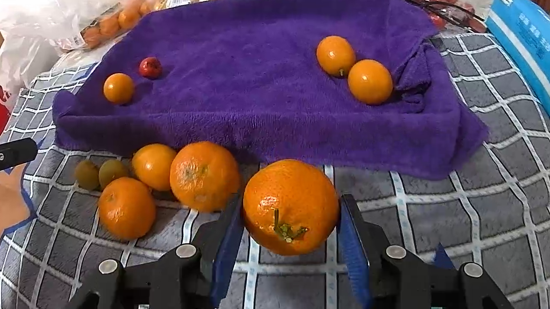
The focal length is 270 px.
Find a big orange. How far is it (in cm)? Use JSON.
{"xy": [289, 199], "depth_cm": 10.0}
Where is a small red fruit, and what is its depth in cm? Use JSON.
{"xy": [150, 68], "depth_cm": 24.0}
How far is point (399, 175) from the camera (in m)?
0.155
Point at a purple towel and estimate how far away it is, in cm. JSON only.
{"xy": [243, 84], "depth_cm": 22.7}
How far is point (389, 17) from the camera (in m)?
0.250
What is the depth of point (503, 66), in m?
0.202
